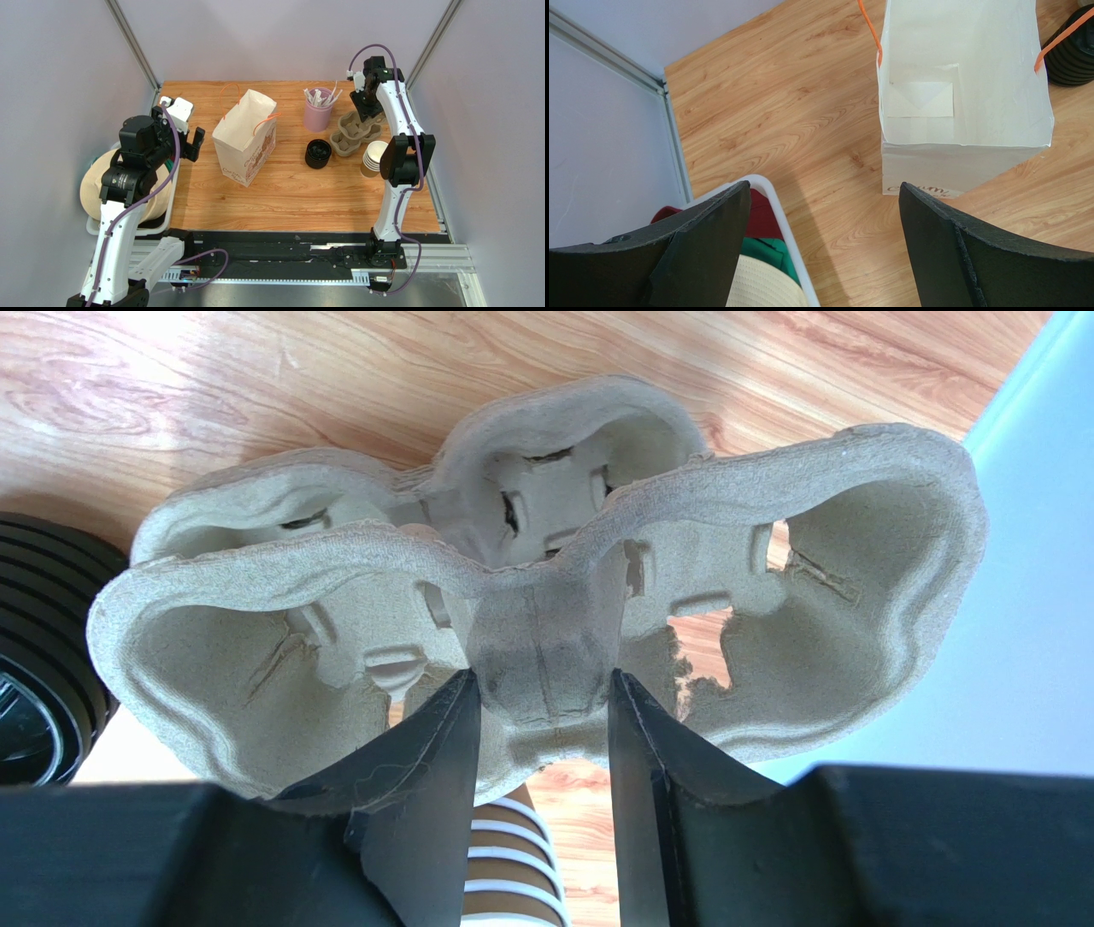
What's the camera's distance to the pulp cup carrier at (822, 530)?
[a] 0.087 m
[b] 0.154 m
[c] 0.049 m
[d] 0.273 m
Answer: [b]
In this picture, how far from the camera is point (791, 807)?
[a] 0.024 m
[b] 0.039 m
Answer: [b]
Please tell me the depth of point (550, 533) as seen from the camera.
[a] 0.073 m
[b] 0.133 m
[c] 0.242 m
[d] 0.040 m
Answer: [c]
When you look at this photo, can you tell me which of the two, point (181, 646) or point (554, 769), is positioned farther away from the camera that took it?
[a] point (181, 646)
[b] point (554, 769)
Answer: [b]
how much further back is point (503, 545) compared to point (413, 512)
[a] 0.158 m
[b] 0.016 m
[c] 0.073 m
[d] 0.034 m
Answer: [d]
